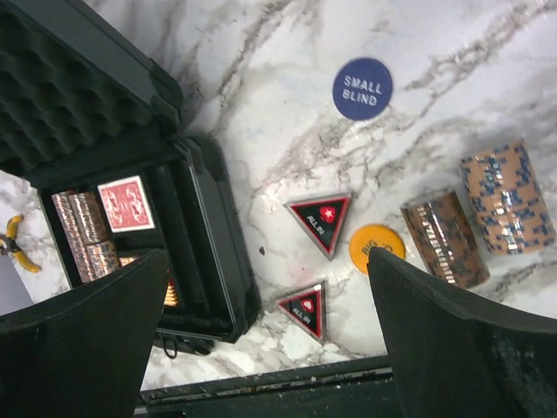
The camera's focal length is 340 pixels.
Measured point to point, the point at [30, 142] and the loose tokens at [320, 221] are 14.2 in apart.
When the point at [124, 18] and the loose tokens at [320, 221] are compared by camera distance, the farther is the point at [124, 18].
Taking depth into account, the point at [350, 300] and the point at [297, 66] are 8.7 in apart.
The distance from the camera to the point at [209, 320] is 15.1 in.
